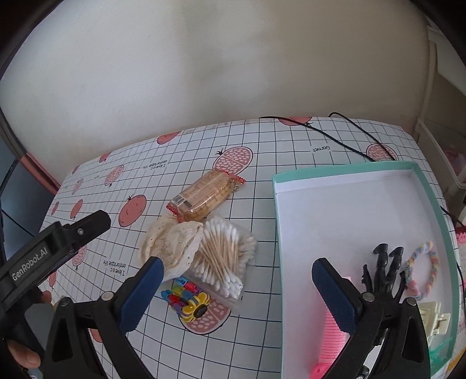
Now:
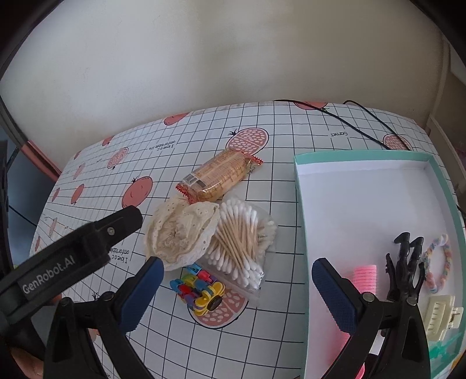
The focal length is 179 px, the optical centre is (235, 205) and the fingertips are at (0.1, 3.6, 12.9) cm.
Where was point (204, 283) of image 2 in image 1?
[190, 293]
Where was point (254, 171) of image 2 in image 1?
[238, 190]
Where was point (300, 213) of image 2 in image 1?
[277, 229]
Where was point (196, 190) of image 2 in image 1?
[183, 210]
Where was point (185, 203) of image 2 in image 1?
[174, 222]
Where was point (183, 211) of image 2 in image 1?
[171, 230]
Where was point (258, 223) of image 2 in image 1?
[239, 239]
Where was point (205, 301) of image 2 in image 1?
[191, 309]
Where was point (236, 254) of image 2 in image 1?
[218, 268]
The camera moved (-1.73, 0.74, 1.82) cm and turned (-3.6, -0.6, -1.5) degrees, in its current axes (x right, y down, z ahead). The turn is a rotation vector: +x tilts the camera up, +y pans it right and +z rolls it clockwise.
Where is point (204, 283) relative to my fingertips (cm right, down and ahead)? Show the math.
In image 1: (190, 293)
Lens distortion: too large to triangulate
Depth ≈ 13.8 cm
Right of the camera ≈ -2.6 cm
Down from the camera ≈ 6.5 cm
Offset = (right, down, depth) - fingertips = (-2.6, 6.5, 13.8) - (0.1, 3.6, 12.9) = (-2.7, 2.9, 0.9) cm
Is that point where the fingertips would close? no
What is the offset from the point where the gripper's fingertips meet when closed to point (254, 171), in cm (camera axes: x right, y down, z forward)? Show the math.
In image 1: (238, 190)
Lens distortion: small
With the camera's turn undone = (238, 190) rotated by (3.6, 0.6, 1.5) degrees = (240, 179)
Disparity in x = 240 - 254 = -14 px
Pixels from centre = 240 - 235 = 5 px
Depth = (focal length * move right - pixels from centre * move ahead) / disparity = (179 * (-1.73) - 5 * 1.82) / (-14) = (-309.67 - 9.1) / (-14) = -318.77 / (-14) = 22.8 cm
Right of the camera = (x - centre x) * depth / focal length = (254 - 235) * 22.8 / 179 = 2.4 cm
Down from the camera = (y - centre y) * depth / focal length = (171 - 205) * 22.8 / 179 = -4.3 cm
Offset = (right, down, depth) - fingertips = (2.4, -4.3, 22.8) - (0.1, 3.6, 12.9) = (2.3, -7.9, 9.9) cm
Is that point where the fingertips would close? no
